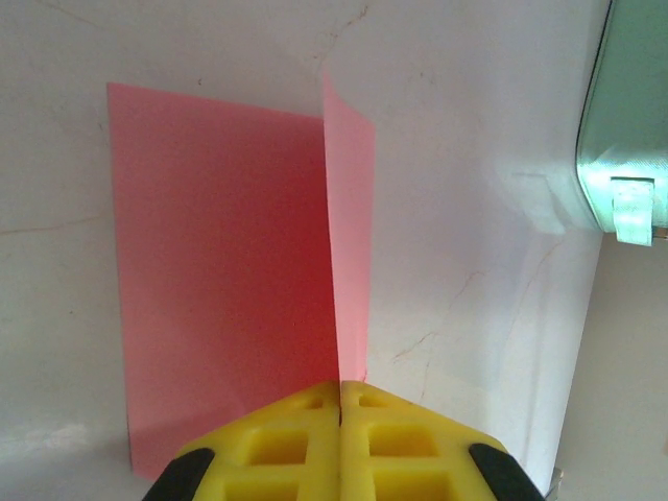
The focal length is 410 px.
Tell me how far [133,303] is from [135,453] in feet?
0.137

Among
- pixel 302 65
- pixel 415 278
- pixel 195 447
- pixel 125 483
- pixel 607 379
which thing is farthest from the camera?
pixel 607 379

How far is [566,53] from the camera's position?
32.2cm

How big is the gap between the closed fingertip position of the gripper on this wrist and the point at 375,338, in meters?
0.092

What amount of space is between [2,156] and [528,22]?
287mm

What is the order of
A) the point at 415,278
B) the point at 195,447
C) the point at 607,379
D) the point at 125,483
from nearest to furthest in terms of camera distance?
the point at 195,447
the point at 125,483
the point at 415,278
the point at 607,379

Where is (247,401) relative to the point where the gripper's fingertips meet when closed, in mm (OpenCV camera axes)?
(-29, 14, 38)

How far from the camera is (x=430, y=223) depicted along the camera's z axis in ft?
0.671

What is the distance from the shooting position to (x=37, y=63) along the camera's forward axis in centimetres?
8.0

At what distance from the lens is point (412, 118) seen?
0.178m

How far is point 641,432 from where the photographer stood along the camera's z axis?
564 mm

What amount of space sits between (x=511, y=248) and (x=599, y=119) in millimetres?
182

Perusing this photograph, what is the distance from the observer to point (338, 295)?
0.156 m

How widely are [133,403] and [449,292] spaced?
0.570 feet

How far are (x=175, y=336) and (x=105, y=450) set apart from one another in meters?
0.032

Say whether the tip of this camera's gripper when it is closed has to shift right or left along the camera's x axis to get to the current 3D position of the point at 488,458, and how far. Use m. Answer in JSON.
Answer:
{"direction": "right", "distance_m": 0.021}

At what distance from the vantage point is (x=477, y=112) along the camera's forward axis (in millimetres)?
224

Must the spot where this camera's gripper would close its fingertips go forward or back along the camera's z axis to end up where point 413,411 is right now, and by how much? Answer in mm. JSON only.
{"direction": "back", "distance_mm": 19}

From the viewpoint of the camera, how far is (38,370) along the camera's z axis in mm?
89

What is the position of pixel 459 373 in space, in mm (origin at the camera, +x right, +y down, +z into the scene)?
(80, 79, 263)

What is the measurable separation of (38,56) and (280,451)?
8.9 cm

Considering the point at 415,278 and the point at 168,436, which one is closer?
the point at 168,436

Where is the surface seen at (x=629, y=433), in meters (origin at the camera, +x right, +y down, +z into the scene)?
(0.415, 0.258, 0.571)

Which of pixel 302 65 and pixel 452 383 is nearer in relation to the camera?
pixel 302 65

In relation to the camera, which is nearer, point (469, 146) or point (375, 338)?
point (375, 338)

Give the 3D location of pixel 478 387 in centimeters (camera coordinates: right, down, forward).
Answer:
(10.3, 9.8, 29.1)

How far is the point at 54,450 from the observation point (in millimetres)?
94
